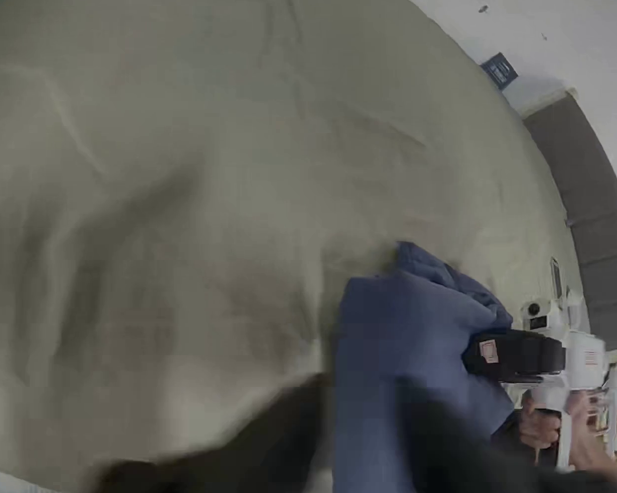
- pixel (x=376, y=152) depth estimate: 0.241 meters
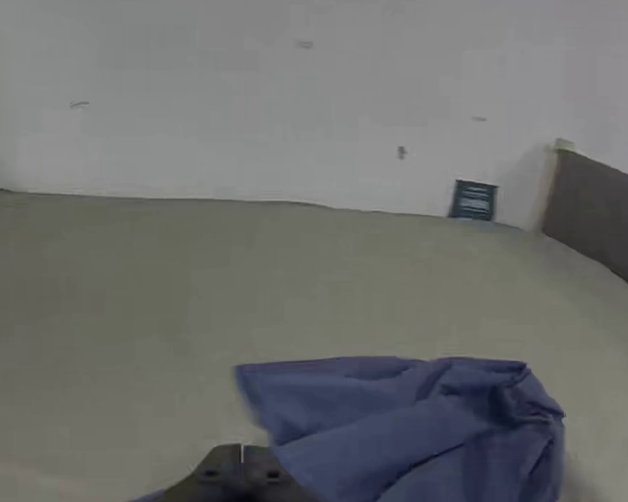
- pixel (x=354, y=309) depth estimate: 0.671 meters
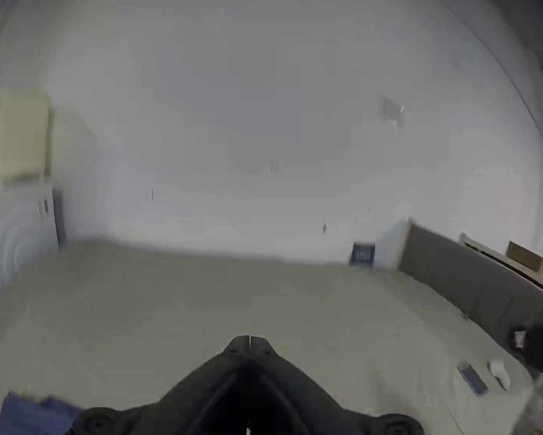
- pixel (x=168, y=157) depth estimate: 1.008 meters
